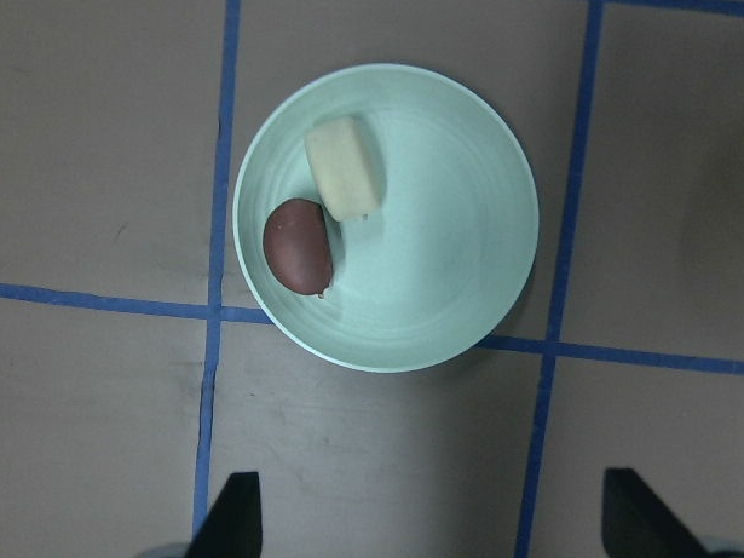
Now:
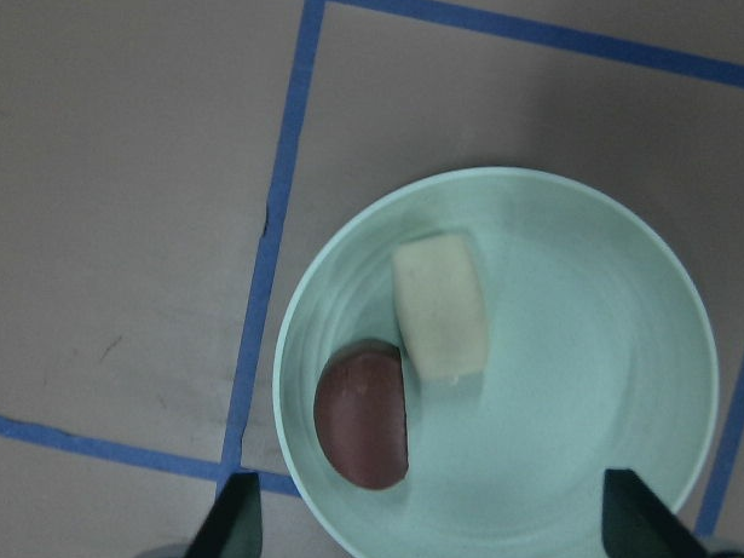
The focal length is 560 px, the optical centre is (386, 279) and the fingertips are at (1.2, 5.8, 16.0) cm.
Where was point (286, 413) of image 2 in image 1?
[245, 253]
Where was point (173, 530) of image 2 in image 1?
[180, 359]
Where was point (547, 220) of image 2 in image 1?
[411, 101]
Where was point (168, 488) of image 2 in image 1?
[173, 328]
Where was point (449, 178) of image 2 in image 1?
[336, 76]
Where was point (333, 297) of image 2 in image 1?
[271, 174]
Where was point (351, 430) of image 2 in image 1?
[287, 252]
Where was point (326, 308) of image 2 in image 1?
[266, 182]
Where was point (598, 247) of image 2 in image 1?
[448, 115]
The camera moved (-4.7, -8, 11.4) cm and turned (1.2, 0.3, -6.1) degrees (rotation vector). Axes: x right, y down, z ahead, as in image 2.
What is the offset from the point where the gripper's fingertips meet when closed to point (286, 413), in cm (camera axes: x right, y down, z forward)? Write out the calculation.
Same point in image 1: (245, 253)
Lens distortion: small
Corrected for the turn = (245, 253) rotated by (-1.2, -0.3, 6.1) degrees = (245, 250)
Parallax in y = 250 − 413 = -163 px
Pixels from centre = 250 − 279 = -29 px
Depth = (focal length × move down − pixels from centre × move ahead) ÷ parallax = (560 × (-8) − (-29) × 11.4) ÷ (-163) = (-4480 − (-330.6)) ÷ (-163) = -4149.4 ÷ (-163) = 25.5 cm
Right of the camera = (x − centre x) × depth ÷ focal length = (286 − 386) × 25.5 ÷ 560 = -4.6 cm
Down from the camera = (y − centre y) × depth ÷ focal length = (413 − 279) × 25.5 ÷ 560 = 6.1 cm
From the fingertips = (right, down, depth) − fingertips = (-4.6, 6.1, 25.5) − (1.2, 5.8, 16.0) = (-5.8, 0.3, 9.5) cm
If I closed now, would that point be between the fingertips? no
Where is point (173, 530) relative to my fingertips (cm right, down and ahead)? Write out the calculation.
Same point in image 1: (180, 359)
Lens distortion: small
Corrected for the turn = (180, 359) rotated by (-1.2, -0.3, 6.1) degrees = (168, 349)
Parallax in y = 349 − 530 = -181 px
Pixels from centre = 349 − 279 = 70 px
Depth = (focal length × move down − pixels from centre × move ahead) ÷ parallax = (560 × (-8) − 70 × 11.4) ÷ (-181) = (-4480 − 798) ÷ (-181) = -5278 ÷ (-181) = 29.2 cm
Right of the camera = (x − centre x) × depth ÷ focal length = (173 − 386) × 29.2 ÷ 560 = -11.1 cm
Down from the camera = (y − centre y) × depth ÷ focal length = (530 − 279) × 29.2 ÷ 560 = 13.1 cm
From the fingertips = (right, down, depth) − fingertips = (-11.1, 13.1, 29.2) − (1.2, 5.8, 16.0) = (-12.3, 7.3, 13.2) cm
If I closed now, would that point be between the fingertips? no
